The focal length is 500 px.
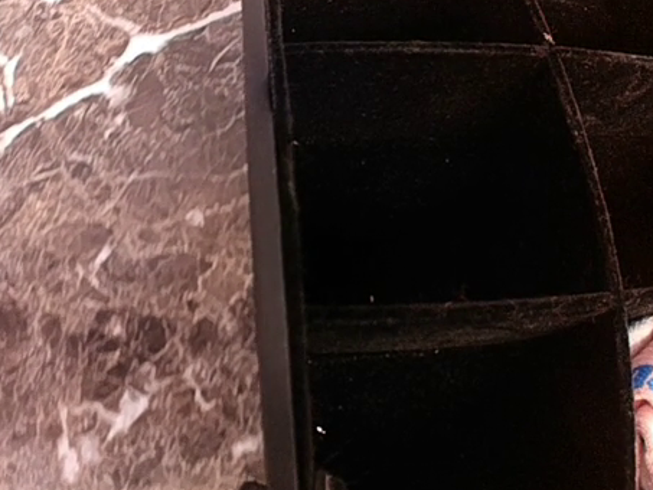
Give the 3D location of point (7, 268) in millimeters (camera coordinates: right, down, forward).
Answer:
(-121, 10, 162)

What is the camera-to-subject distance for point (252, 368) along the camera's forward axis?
15.8 centimetres

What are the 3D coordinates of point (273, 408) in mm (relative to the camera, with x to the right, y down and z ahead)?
(-9, 28, 83)

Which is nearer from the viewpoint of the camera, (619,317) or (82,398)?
(619,317)

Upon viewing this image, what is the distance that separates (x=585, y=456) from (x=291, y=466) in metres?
0.089

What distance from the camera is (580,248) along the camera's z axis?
0.124m

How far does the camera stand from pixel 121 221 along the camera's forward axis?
0.555 ft

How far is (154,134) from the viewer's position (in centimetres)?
17.9

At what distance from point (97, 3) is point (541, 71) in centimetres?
19.4

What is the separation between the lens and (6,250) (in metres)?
0.164

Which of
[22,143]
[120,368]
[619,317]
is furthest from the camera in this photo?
[22,143]

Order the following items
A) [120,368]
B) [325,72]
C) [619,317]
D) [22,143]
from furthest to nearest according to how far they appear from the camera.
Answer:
[22,143] → [120,368] → [325,72] → [619,317]

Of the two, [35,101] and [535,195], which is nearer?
[535,195]

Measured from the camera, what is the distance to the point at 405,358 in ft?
0.495

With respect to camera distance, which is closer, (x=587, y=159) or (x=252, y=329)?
(x=587, y=159)

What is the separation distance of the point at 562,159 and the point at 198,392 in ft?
0.440

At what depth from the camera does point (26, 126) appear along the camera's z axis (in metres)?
0.178

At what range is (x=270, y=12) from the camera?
102mm

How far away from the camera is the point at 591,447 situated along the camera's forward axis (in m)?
0.115

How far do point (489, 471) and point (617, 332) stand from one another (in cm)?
6.7

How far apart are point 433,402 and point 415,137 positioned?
0.087 m

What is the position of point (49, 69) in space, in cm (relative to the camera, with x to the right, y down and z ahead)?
(-12.2, -7.8, 18.7)

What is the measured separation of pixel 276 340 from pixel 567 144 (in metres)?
0.098
